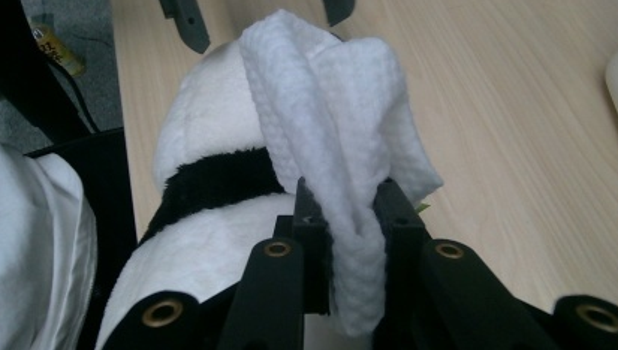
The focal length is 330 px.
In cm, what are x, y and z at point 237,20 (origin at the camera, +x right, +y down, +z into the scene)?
(-6.9, -15.0, 31.3)

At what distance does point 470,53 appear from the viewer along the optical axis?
0.299 m

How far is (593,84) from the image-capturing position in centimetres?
28.5

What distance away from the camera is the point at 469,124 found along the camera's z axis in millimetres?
270

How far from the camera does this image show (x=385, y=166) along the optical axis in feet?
0.321

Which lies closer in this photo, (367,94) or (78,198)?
(367,94)

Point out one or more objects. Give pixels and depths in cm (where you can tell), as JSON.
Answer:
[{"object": "cloth", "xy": [338, 144], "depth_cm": 9.2}, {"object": "panda", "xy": [211, 204]}]

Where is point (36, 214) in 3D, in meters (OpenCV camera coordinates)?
(-0.235, 0.034, 0.280)

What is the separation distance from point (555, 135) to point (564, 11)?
15.0cm

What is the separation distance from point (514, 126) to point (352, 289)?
0.258m

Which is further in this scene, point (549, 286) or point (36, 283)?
point (36, 283)

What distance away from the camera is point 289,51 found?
3.66 inches

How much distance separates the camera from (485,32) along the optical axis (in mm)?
309

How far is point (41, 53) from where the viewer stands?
40.0 centimetres

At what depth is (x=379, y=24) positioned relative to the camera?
0.312 metres

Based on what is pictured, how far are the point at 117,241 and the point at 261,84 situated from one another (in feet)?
1.009

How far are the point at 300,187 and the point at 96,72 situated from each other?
1.289 metres

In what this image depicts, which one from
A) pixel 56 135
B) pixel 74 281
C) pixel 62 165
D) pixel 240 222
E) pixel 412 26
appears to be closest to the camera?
pixel 240 222
